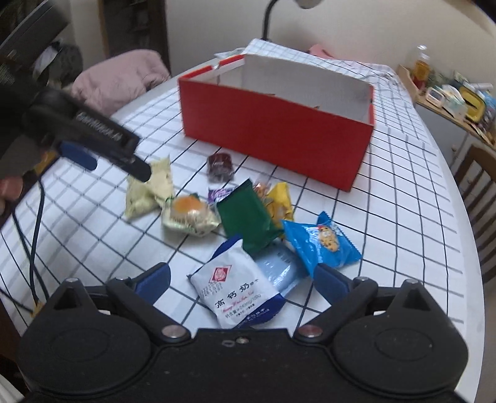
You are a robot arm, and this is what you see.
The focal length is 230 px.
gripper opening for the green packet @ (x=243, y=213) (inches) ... 1.9
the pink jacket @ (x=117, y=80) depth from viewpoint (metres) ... 0.833
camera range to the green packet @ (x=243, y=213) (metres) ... 0.241
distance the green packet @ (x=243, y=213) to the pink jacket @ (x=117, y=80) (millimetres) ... 1036
